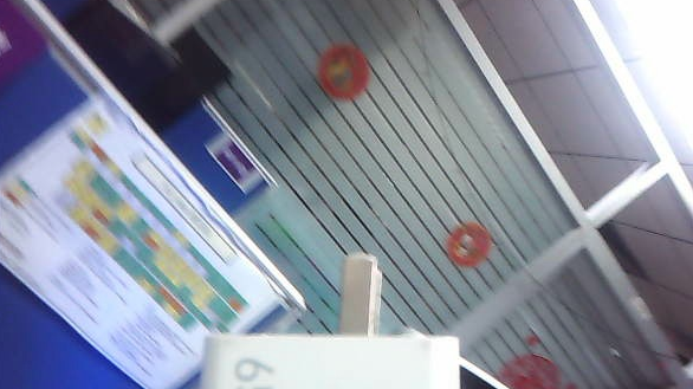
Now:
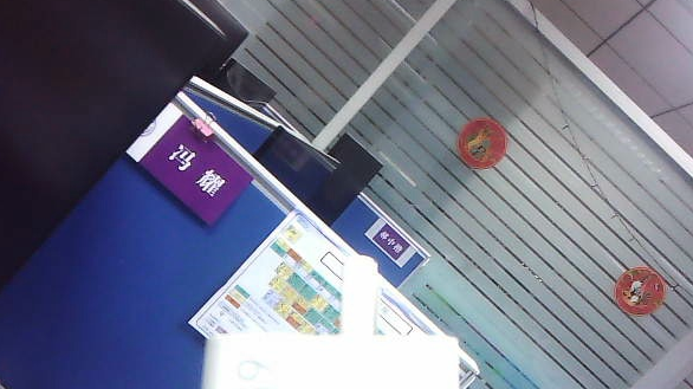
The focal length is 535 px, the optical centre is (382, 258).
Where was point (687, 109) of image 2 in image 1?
[536, 82]
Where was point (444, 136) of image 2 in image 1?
[305, 57]
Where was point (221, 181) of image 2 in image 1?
[5, 42]
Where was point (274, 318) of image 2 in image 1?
[68, 226]
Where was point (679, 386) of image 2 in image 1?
[487, 332]
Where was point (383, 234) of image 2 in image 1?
[228, 153]
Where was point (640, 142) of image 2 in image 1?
[491, 103]
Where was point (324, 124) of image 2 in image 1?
[167, 10]
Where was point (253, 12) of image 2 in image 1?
out of view
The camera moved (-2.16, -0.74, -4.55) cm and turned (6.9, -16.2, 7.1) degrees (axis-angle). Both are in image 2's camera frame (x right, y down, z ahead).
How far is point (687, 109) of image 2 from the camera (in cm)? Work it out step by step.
Same point in image 1: (536, 82)
Lens distortion: small
Corrected for the turn = (536, 82) rotated by (-6.9, 16.2, -7.1) degrees = (687, 105)
Shift in y = 105 - 109 = -4 px, too small to triangulate
Depth by eye ≈ 276.8 cm
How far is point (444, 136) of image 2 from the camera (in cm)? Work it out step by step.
Same point in image 1: (305, 57)
Lens distortion: small
Corrected for the turn = (305, 57) rotated by (-6.9, 16.2, -7.1) degrees = (438, 130)
Shift in x = 438 - 444 = -6 px, too small to triangulate
Depth by eye ≈ 186.4 cm
